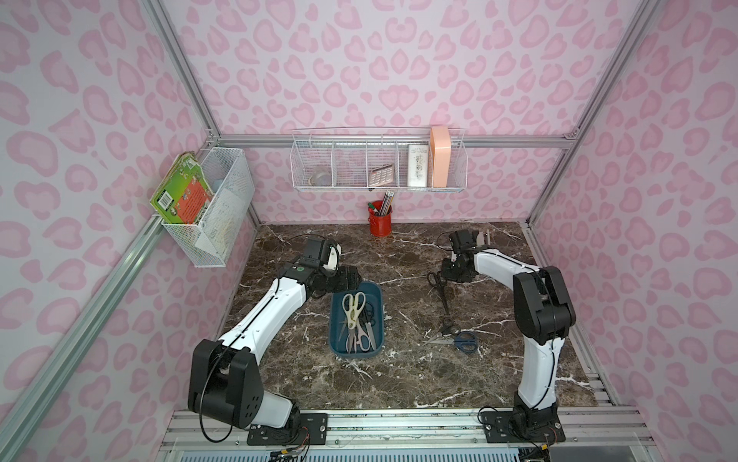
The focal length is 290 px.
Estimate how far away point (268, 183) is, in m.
1.12
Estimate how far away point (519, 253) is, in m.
1.12
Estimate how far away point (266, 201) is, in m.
1.20
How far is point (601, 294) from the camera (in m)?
0.91
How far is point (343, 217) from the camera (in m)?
1.26
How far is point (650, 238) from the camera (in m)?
0.74
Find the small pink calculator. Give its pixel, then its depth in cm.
(381, 176), 96.1 cm
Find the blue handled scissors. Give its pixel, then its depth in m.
(449, 334), 0.916 m
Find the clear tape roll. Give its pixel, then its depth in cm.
(319, 179), 94.5 cm
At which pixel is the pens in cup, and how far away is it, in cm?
(387, 201), 113.9 cm
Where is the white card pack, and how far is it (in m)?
(418, 155), 0.934 m
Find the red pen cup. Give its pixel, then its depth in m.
(379, 226), 1.174 m
